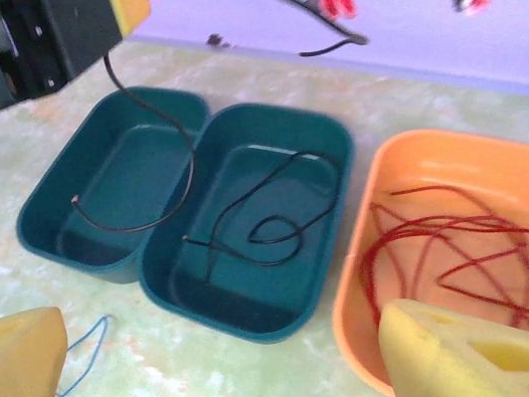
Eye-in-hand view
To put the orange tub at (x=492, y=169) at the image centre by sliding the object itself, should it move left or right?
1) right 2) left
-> 2) left
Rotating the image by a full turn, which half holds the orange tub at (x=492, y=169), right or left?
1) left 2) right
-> 2) right
